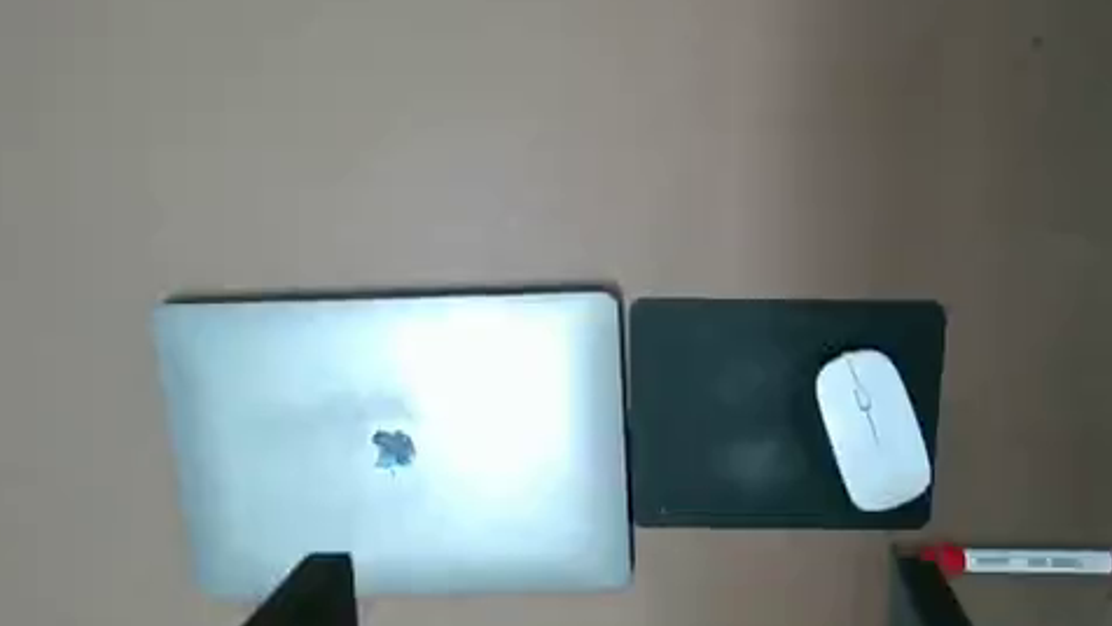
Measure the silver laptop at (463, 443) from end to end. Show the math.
Physical size ≈ 30.3 cm
Edges: (177, 451), (623, 439)
Size in the image = √((623 - 177)² + (451 - 439)²) = 446 px
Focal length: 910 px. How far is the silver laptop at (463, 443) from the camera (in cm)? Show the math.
Distance = focal length × physical size / size in the image = 910 × 30.3 / 446 = 61.8 cm
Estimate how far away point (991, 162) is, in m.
0.58
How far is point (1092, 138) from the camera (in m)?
0.58
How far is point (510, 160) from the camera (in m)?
0.58
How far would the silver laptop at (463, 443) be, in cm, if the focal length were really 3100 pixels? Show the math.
Distance = focal length × physical size / size in the image = 3100 × 30.3 / 446 = 210.6 cm
